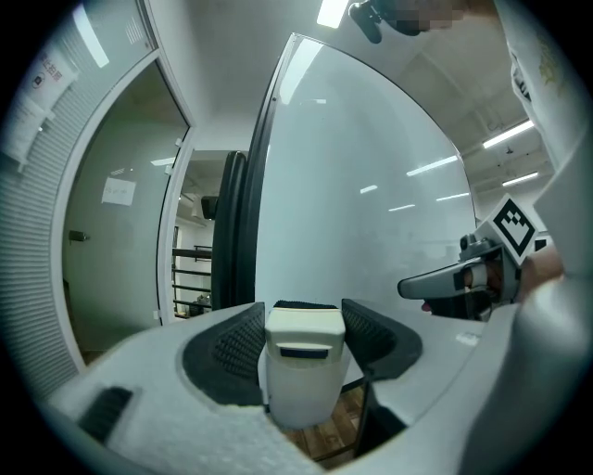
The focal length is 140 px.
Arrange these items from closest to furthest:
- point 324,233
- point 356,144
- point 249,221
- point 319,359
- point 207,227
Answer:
1. point 319,359
2. point 249,221
3. point 324,233
4. point 356,144
5. point 207,227

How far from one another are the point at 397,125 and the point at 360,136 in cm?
17.7

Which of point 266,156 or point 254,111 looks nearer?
point 266,156

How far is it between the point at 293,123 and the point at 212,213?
0.159 meters

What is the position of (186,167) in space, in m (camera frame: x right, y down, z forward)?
(-1.222, -0.748, 1.182)

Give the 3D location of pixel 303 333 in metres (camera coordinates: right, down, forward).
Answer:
(0.002, 0.058, 0.074)

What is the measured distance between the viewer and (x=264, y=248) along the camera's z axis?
0.142 m

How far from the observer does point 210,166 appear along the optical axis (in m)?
2.705

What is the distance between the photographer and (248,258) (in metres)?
0.133

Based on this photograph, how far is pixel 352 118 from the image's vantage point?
19.9cm

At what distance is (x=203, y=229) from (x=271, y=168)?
462.5cm

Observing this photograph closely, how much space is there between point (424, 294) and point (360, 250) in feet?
0.324

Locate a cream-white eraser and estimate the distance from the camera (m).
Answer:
[303,363], 0.071 m

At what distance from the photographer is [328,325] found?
76 mm

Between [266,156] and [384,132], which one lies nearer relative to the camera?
[266,156]

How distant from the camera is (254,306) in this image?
83 mm

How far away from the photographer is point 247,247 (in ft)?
0.436

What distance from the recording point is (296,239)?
0.154 m
